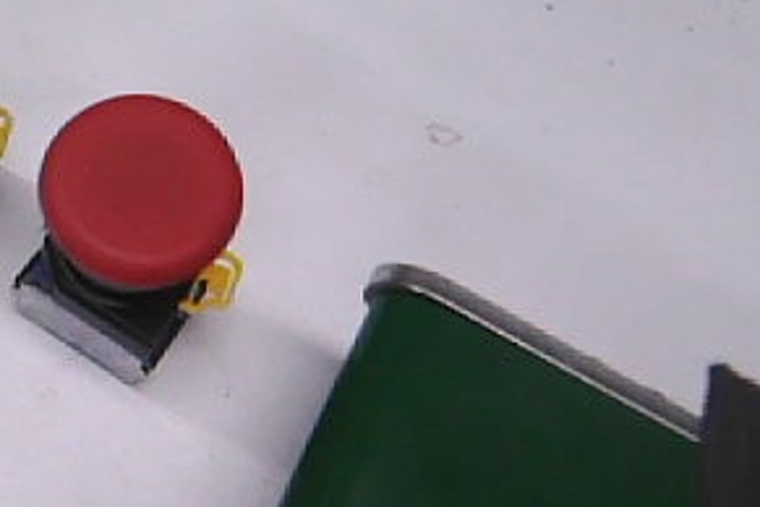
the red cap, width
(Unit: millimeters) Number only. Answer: 38
